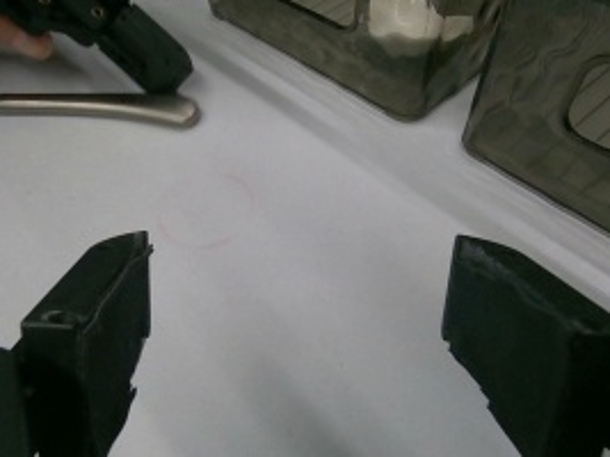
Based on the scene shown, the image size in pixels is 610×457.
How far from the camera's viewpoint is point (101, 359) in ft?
0.228

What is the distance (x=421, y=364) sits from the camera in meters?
0.159

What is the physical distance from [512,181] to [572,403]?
5.67 inches

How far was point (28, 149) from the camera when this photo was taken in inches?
8.78

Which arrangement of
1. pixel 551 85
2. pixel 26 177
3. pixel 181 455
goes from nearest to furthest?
pixel 181 455 → pixel 551 85 → pixel 26 177

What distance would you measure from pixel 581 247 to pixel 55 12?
0.743 ft

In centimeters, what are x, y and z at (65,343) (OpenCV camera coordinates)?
(-3.2, 1.5, 6.3)

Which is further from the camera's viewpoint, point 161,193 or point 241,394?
point 161,193

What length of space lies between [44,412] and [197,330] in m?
0.102

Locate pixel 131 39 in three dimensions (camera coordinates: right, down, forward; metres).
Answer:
(-0.079, -0.086, 0.218)

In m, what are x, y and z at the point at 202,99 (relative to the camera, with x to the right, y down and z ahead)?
(-0.051, -0.064, 0.241)

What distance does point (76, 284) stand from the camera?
2.91 inches

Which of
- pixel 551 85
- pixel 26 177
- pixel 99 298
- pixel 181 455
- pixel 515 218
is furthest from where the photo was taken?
pixel 26 177

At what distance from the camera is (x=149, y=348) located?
163mm

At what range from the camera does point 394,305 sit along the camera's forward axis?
17.1 centimetres

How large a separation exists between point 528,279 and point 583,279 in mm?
109

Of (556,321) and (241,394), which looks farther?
(241,394)

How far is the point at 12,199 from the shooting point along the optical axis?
0.670 feet

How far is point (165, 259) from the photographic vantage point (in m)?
0.184

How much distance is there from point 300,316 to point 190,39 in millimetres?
181

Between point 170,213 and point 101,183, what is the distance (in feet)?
0.125

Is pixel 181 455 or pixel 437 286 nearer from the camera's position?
pixel 181 455

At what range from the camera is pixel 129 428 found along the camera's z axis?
147 millimetres
